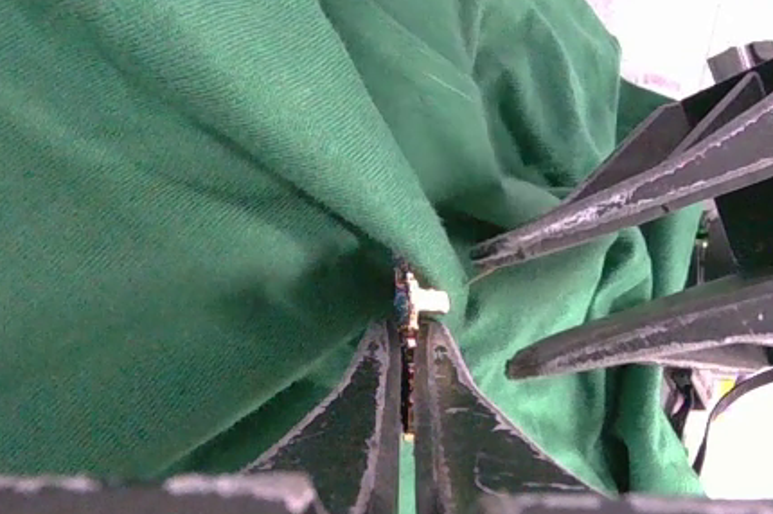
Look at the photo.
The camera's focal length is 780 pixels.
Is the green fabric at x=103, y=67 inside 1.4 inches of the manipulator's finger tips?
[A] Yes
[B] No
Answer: [B] No
